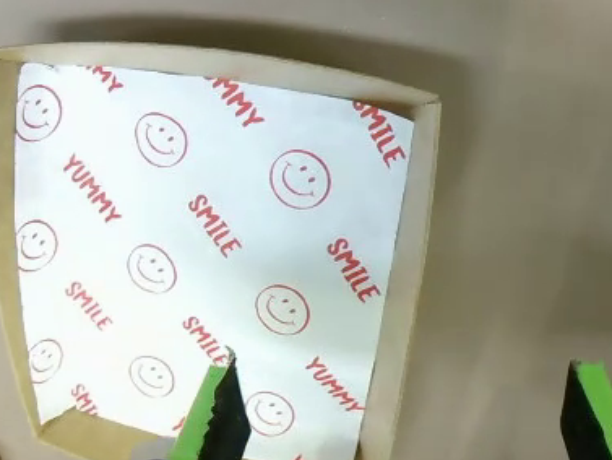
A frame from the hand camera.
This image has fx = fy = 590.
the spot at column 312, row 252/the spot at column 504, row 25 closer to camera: The spot at column 504, row 25.
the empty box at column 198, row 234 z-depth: 0.177 m.
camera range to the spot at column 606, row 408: 0.102 m.
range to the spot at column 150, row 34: 0.161 m.
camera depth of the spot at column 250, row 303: 0.182 m.
